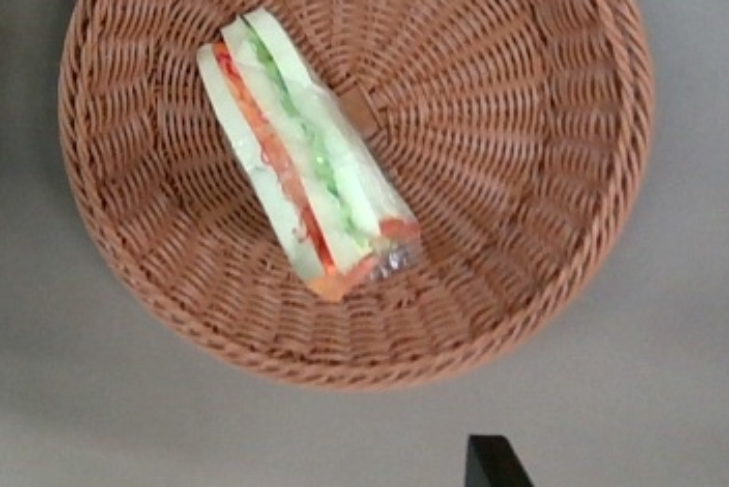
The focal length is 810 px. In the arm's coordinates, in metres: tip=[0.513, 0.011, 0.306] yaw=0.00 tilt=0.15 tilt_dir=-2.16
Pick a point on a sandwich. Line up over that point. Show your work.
Sandwich: pixel (311, 181)
Going straight down, the gripper lands at: (304, 172)
Gap right in the picture ~ 0.003 m
Gap up in the picture ~ -0.004 m
Picture right, in the arm's axes = (cos(yaw), sin(yaw)) = (cos(0.00), sin(0.00)) = (1.000, 0.000)
Picture up, in the arm's axes = (-sin(yaw), cos(yaw)) = (0.000, 1.000)
Move = gap right * picture right + gap up * picture up = 0.003 * (1.000, 0.000) + (-0.004) * (0.000, 1.000) = (0.003, -0.004) m
Target = tip + move = (0.513, 0.011) + (0.003, -0.004) = (0.516, 0.007) m
Length of the move = sqrt(0.003**2 + (-0.004)**2) = 0.005 m
Lined up already (within 0.02 m)? 0.005 < 0.02, so yes
